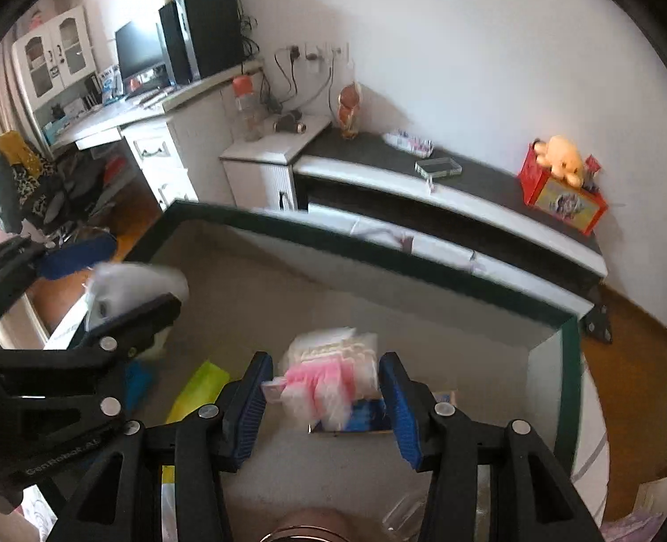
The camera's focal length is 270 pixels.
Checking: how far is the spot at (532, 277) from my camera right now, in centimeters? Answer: Roughly 75 cm
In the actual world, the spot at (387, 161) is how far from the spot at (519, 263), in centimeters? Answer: Roughly 56 cm
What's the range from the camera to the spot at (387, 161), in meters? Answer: Roughly 0.86 m
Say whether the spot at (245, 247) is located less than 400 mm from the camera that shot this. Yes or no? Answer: Yes
